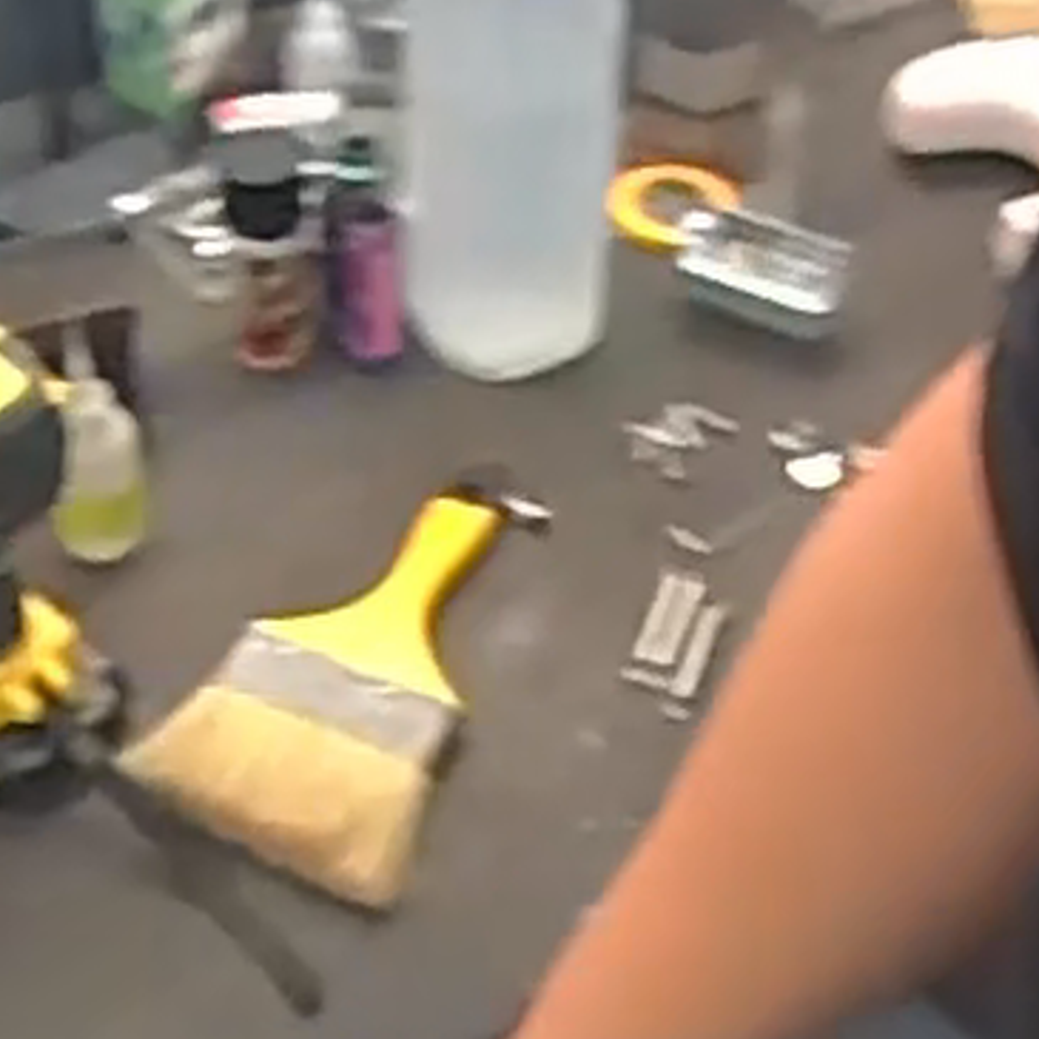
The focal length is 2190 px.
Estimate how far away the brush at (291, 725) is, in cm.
90.8
